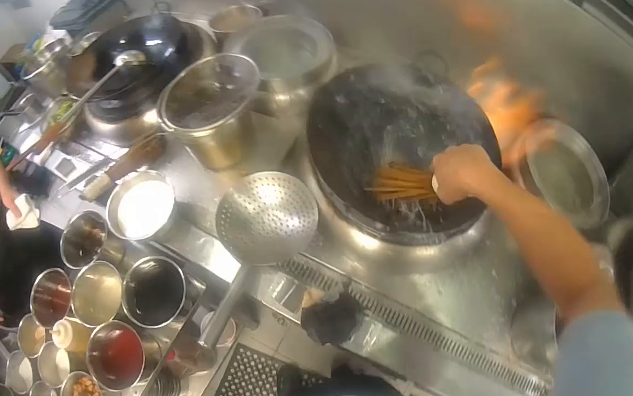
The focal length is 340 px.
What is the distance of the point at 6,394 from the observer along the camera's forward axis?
0.469m

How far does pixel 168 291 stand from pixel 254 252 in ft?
0.756

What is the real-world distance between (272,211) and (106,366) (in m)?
0.542

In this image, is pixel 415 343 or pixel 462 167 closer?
pixel 462 167

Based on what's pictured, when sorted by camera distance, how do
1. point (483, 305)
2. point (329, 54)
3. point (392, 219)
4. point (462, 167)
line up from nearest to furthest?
point (462, 167) → point (392, 219) → point (483, 305) → point (329, 54)

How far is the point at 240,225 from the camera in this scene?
789 mm

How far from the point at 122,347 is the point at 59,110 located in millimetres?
921

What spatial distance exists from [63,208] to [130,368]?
5.227ft

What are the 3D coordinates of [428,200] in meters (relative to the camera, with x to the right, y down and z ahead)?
(0.213, 0.001, 0.609)

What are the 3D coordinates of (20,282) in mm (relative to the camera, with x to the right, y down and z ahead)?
(-956, 251, 745)

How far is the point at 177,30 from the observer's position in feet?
3.011

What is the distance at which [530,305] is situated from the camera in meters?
0.696

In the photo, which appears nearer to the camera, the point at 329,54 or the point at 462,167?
the point at 462,167

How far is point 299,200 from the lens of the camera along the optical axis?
2.622 ft

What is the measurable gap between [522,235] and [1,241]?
1258mm

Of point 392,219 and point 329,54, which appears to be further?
point 329,54

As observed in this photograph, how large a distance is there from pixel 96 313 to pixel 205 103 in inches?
22.47

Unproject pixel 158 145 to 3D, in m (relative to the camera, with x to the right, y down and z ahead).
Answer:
(-0.458, -0.165, 0.902)

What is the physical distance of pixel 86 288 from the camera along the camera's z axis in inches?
24.75

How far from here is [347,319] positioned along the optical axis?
633 millimetres

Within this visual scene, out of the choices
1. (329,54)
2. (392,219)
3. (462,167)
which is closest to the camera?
(462,167)

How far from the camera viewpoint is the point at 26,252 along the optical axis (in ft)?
2.433

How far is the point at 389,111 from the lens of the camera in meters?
0.792
